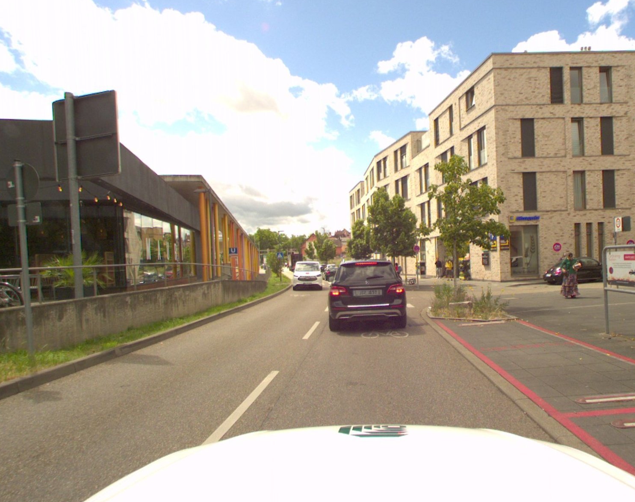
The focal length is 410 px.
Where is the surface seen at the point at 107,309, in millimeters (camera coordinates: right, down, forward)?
(-4543, 1294, 9752)

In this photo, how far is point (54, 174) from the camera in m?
11.0

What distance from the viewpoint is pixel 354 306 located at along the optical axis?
9.23m

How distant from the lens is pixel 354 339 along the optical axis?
28.3ft

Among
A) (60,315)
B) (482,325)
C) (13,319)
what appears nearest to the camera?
(13,319)

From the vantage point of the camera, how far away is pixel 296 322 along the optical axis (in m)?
11.7

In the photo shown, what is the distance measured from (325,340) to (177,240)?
19977 mm

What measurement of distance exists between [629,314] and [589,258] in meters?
15.7

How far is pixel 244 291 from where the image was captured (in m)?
19.4

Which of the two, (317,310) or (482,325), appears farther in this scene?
(317,310)

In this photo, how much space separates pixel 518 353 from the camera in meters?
6.20

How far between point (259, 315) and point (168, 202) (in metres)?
8.56

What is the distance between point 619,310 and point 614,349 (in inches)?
174

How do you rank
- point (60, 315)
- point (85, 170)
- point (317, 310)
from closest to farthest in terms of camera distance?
point (60, 315)
point (85, 170)
point (317, 310)

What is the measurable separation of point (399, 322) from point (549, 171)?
21.2 meters

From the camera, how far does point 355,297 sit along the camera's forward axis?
936cm

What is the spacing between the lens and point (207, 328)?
1101cm

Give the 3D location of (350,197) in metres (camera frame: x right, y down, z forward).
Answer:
(6.73, -9.84, 78.24)

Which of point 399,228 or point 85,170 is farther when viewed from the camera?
point 399,228

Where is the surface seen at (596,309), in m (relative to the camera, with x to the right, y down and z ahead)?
(7.26, 1.48, 9.89)

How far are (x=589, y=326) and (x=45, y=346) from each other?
1039cm

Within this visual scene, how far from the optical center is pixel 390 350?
24.1ft

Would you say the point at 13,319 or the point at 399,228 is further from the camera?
the point at 399,228
